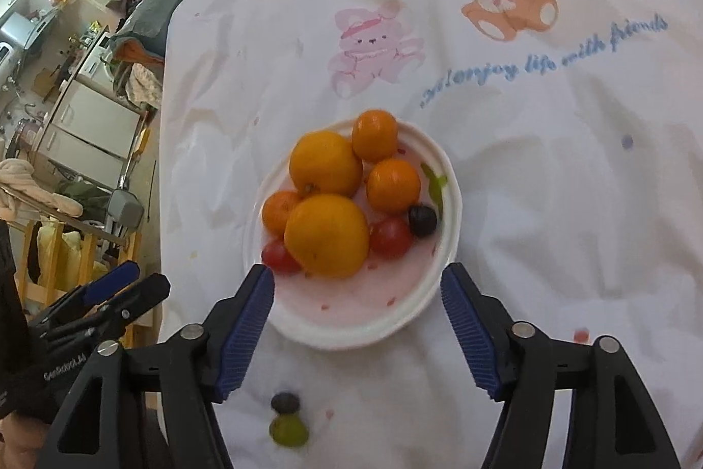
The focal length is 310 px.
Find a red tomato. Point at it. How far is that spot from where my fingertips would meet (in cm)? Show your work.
Where the fingertips would meet: pixel (360, 275), depth ≈ 12.9 cm
Red tomato: pixel (390, 237), depth ≈ 21.9 cm
Forward = object depth − fingertip depth = 21.9 − 12.9 = 9.0 cm
Right of the fingertips ≈ 2.2 cm
Down from the fingertips ≈ -0.3 cm
Total distance = √(forward² + right² + down²) = √(9.0² + 2.2² + (-0.3)²) = 9.3 cm
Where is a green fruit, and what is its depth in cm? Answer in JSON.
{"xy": [289, 433], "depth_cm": 18.9}
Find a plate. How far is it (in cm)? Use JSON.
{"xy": [320, 313], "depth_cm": 23.7}
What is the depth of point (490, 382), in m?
0.064
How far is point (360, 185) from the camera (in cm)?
26.1
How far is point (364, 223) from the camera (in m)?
0.229
